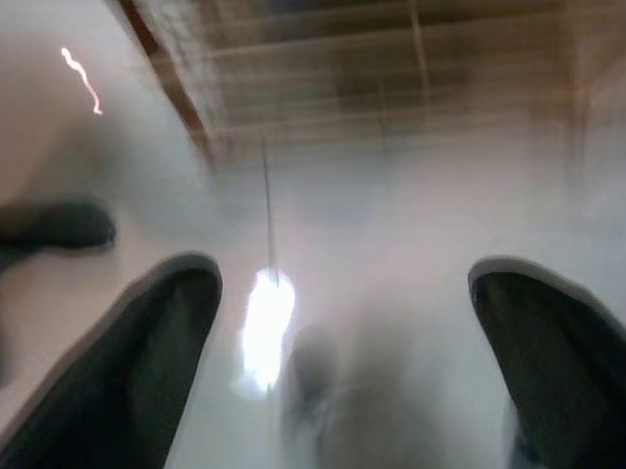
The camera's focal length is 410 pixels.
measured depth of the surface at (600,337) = 6 centimeters
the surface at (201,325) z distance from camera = 9 centimeters
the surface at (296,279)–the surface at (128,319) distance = 60 centimeters
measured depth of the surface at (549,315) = 7 centimeters
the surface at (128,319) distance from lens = 7 centimeters
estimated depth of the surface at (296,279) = 67 centimeters
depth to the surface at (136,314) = 7 centimeters
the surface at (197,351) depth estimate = 9 centimeters
